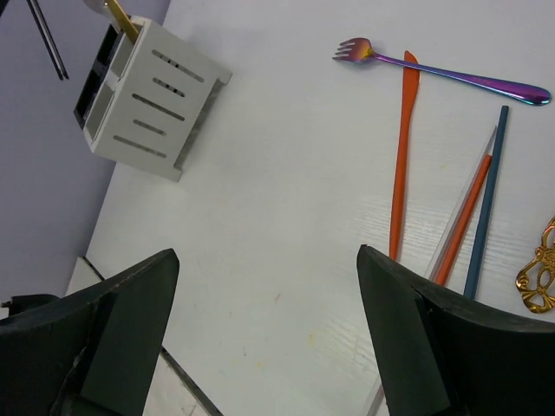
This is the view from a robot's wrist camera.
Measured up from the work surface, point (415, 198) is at 0 mm.
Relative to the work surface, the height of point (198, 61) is 54 mm.
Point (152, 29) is 122 mm above the work surface.
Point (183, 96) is 51 mm above the work surface.
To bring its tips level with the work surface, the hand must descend 148 mm.
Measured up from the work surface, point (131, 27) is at 128 mm.
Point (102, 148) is 120 mm above the work surface.
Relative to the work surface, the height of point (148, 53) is 116 mm.
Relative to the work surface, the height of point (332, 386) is 0 mm.
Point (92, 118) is 125 mm above the work surface.
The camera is 251 mm above the work surface.
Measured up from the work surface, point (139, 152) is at 74 mm.
